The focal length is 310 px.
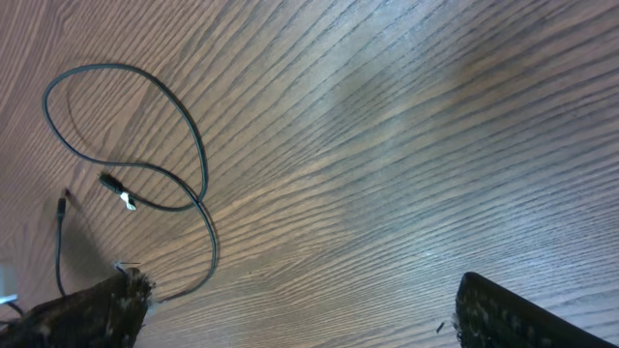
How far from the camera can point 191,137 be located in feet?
0.857

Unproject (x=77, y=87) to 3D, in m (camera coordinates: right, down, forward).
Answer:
(-0.208, -0.077, 0.282)

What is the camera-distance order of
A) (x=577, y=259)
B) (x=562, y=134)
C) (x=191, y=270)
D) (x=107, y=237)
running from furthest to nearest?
(x=107, y=237), (x=191, y=270), (x=577, y=259), (x=562, y=134)

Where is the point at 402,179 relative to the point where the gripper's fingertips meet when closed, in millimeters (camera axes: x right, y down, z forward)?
(65, -30, 118)

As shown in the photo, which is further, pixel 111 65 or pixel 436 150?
pixel 111 65

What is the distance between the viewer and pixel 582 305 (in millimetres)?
206

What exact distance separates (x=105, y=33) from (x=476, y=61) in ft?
0.883

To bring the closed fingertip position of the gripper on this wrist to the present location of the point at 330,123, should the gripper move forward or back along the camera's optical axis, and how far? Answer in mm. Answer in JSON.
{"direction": "forward", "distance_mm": 120}

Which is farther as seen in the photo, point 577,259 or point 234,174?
point 234,174

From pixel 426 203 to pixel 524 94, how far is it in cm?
8.6

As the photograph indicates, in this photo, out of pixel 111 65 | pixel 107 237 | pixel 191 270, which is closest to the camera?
pixel 111 65

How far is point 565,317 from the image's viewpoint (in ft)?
0.700

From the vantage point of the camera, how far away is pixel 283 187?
0.818 ft

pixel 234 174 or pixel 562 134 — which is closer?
pixel 562 134

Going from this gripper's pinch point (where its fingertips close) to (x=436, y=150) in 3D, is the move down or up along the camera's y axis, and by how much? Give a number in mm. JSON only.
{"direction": "up", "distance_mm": 49}

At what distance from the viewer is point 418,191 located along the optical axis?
0.213 metres

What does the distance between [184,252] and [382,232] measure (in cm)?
20.9

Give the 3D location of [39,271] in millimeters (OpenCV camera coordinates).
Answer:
(-397, 147, 462)

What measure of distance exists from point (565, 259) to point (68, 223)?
0.493 meters

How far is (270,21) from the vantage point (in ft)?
0.658

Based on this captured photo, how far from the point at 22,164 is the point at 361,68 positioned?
0.408 meters

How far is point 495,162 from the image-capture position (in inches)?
7.43

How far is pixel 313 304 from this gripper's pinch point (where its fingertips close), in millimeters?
216

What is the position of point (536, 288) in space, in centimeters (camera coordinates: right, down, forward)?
(15.7, 7.9, 21.2)

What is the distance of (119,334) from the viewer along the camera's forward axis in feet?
0.263

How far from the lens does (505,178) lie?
191 mm

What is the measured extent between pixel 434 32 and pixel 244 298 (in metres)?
0.289
